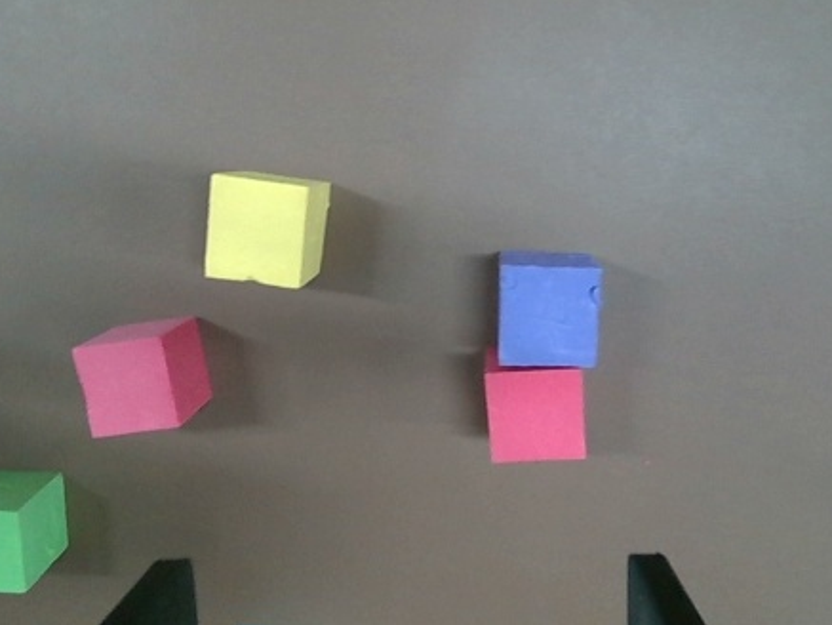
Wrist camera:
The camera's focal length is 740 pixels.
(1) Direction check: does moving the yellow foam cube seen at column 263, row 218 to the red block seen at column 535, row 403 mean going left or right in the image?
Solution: Right
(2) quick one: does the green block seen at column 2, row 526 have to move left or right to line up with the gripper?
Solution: Right
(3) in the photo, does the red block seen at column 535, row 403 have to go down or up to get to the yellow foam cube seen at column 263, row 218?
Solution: Up
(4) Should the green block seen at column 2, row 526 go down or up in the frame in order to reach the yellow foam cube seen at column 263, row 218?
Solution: Up
